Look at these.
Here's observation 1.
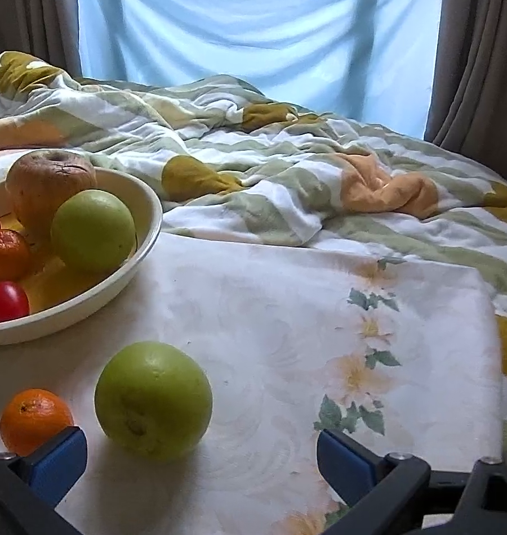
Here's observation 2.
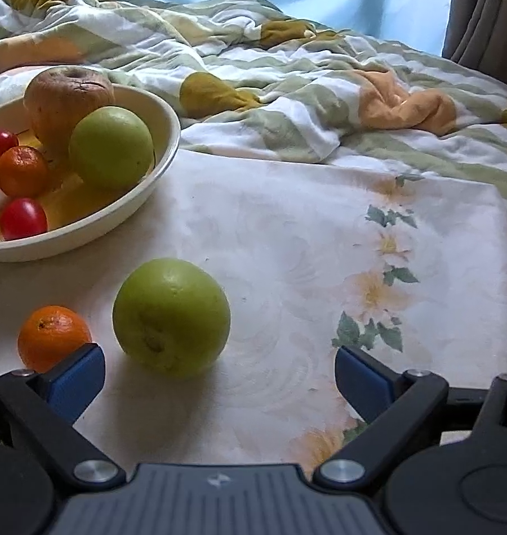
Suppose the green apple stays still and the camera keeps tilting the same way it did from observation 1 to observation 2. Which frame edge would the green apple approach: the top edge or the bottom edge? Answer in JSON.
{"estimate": "the top edge"}
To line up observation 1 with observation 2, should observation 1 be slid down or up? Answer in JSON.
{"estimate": "up"}
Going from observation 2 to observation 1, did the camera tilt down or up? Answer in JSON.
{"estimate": "up"}
